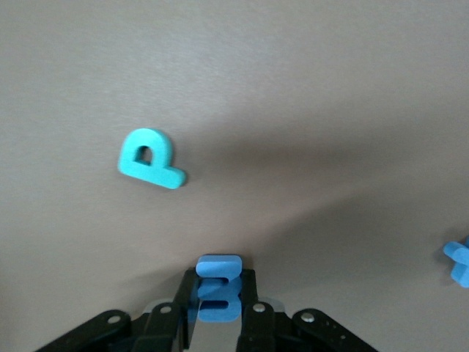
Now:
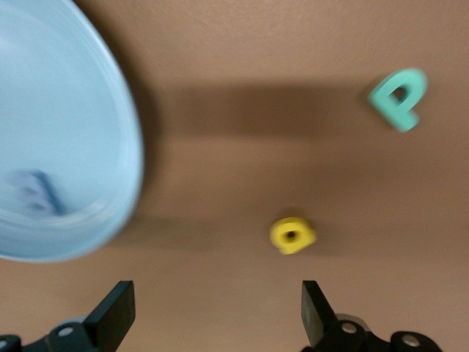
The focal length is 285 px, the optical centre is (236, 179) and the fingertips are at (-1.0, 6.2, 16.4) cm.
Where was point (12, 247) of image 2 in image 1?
out of view
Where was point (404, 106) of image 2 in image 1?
[158, 164]
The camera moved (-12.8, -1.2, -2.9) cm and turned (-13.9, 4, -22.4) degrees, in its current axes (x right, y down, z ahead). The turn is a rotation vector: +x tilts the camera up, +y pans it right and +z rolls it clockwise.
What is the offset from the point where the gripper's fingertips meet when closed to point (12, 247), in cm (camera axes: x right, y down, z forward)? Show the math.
In image 1: out of view, so can't triangulate
Estimated depth ≈ 20.7 cm
Right of the camera ≈ -16.5 cm
Down from the camera ≈ 5.0 cm
From the fingertips = (right, down, depth) − fingertips = (-16.5, 5.0, 20.7) − (-1.0, 6.2, 16.4) = (-15.5, -1.2, 4.3) cm
Is that point where the fingertips would close? no
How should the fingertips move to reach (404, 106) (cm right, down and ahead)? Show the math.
In image 1: (158, 164)
Lens distortion: small
With the camera's turn undone = (158, 164) rotated by (13.9, -4, 22.4) degrees = (158, 57)
Parallax in x = 158 − 404 = -246 px
Pixels from centre = 158 − 236 = -78 px
Depth = (focal length × move right − pixels from centre × move ahead) ÷ parallax = (285 × (-12.8) − (-78) × (-2.9)) ÷ (-246) = (-3648 − 226.2) ÷ (-246) = -3874.2 ÷ (-246) = 15.7 cm
Right of the camera = (x − centre x) × depth ÷ focal length = (404 − 236) × 15.7 ÷ 285 = 9.3 cm
Down from the camera = (y − centre y) × depth ÷ focal length = (106 − 179) × 15.7 ÷ 285 = -4.0 cm
From the fingertips = (right, down, depth) − fingertips = (9.3, -4.0, 15.7) − (-1.0, 6.2, 16.4) = (10.3, -10.2, -0.7) cm
Is that point where the fingertips would close? no
